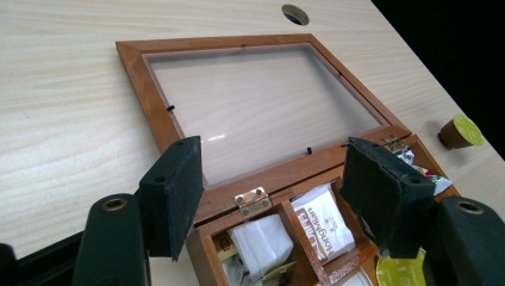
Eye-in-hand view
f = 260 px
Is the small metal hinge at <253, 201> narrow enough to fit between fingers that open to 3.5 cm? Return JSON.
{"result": true}
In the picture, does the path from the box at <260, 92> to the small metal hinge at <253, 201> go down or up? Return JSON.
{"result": "down"}
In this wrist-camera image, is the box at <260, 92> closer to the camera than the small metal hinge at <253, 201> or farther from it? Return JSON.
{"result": "farther"}
